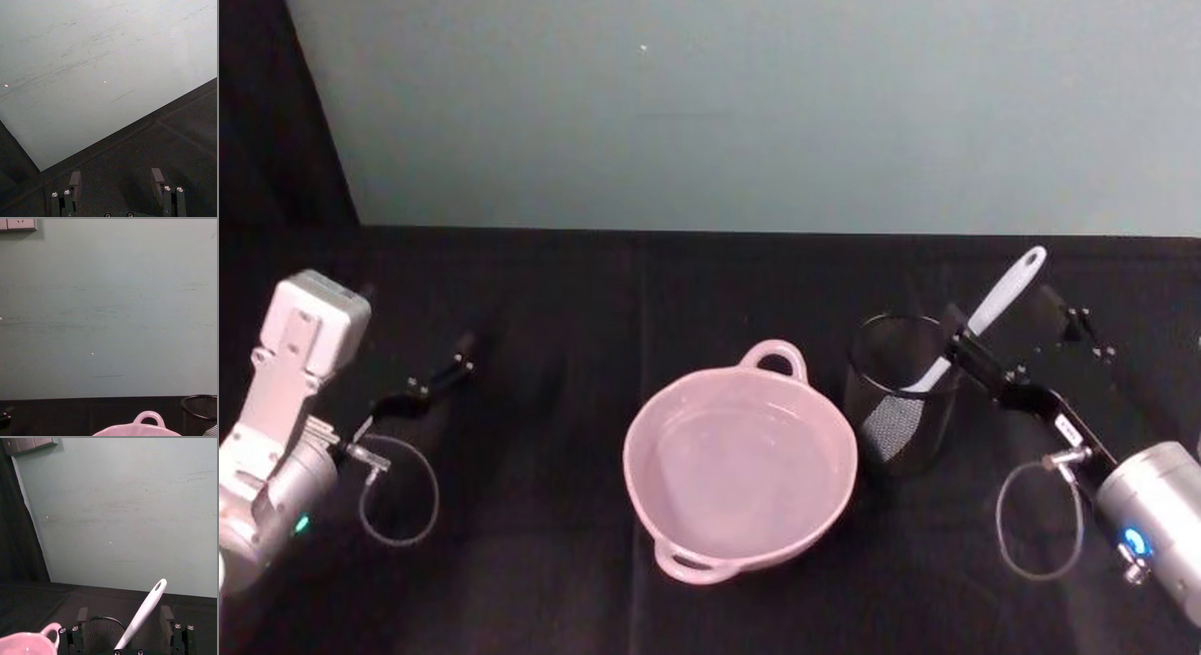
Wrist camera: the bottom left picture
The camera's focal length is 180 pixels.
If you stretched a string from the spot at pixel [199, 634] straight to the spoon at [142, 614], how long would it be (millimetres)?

211 millimetres.

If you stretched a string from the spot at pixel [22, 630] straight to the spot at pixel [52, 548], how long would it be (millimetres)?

587 millimetres.

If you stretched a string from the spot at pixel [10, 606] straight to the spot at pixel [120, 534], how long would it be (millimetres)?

481 millimetres.

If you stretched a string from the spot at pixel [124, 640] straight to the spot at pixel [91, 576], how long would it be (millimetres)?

720 millimetres.

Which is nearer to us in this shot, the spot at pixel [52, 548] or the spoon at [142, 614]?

The spoon at [142, 614].

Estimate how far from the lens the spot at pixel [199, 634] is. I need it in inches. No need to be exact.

13 inches.

